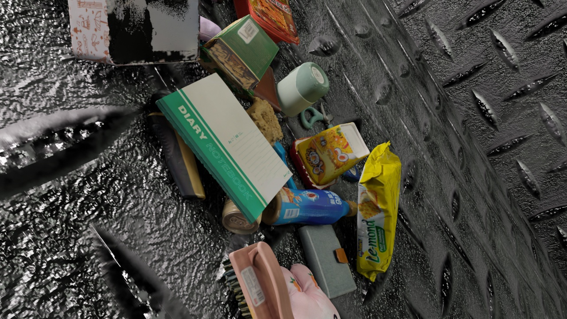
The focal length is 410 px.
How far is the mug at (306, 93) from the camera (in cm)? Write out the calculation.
Endpoints: (279, 104), (324, 71)
True size: about 12.3 cm
Apparent size = sqrt((324 - 279)^2 + (104 - 71)^2) = 56 px
Distance from the camera = focal length * true size / apparent size = 410 * 12.3 / 56 = 90.1 cm
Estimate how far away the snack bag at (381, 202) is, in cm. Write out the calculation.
Endpoints: (383, 142), (370, 281)
True size: about 28.1 cm
Apparent size = sqrt((383 - 370)^2 + (281 - 142)^2) = 140 px
Distance from the camera = focal length * true size / apparent size = 410 * 28.1 / 140 = 82.3 cm
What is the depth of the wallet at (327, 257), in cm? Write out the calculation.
Endpoints: (314, 225), (338, 296)
True size: about 13.6 cm
Apparent size = sqrt((338 - 314)^2 + (296 - 225)^2) = 75 px
Distance from the camera = focal length * true size / apparent size = 410 * 13.6 / 75 = 74.3 cm
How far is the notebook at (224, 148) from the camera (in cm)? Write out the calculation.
Endpoints: (184, 86), (272, 199)
True size: about 21.2 cm
Apparent size = sqrt((272 - 184)^2 + (199 - 86)^2) = 143 px
Distance from the camera = focal length * true size / apparent size = 410 * 21.2 / 143 = 60.8 cm
